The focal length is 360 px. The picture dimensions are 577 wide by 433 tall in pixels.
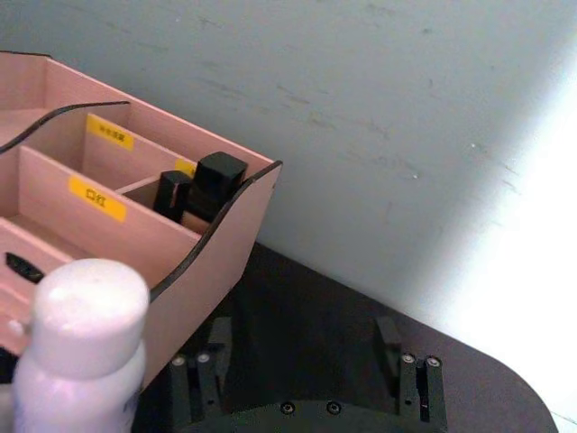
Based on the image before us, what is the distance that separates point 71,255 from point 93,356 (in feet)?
0.611

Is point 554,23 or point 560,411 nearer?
point 554,23

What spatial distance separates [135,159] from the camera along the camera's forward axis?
0.304 metres

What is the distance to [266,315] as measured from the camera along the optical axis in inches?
13.59

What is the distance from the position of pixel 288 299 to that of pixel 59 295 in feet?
0.930

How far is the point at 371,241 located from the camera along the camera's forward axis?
16.76 inches

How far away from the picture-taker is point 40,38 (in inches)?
18.31

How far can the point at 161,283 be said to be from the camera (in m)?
0.201

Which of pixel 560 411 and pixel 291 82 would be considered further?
pixel 560 411

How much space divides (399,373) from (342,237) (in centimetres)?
30.7

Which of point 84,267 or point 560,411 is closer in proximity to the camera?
point 84,267

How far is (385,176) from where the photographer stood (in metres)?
0.394

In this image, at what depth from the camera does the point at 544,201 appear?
1.164 ft

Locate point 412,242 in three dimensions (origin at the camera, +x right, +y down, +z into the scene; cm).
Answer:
(14.6, 3.0, 41.1)

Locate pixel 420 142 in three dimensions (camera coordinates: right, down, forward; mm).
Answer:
(141, -78, 370)

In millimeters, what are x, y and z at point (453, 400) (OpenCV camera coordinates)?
(160, 176, 338)

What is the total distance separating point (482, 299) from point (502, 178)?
14.5 cm

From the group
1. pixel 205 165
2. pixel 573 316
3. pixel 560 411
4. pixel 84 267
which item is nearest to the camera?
pixel 84 267

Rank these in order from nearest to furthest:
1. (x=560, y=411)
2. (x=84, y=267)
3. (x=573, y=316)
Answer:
1. (x=84, y=267)
2. (x=573, y=316)
3. (x=560, y=411)

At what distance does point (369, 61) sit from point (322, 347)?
28.6 centimetres

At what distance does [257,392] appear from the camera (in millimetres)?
270

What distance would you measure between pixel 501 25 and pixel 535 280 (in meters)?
0.262

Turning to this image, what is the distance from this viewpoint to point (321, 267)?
0.459 meters
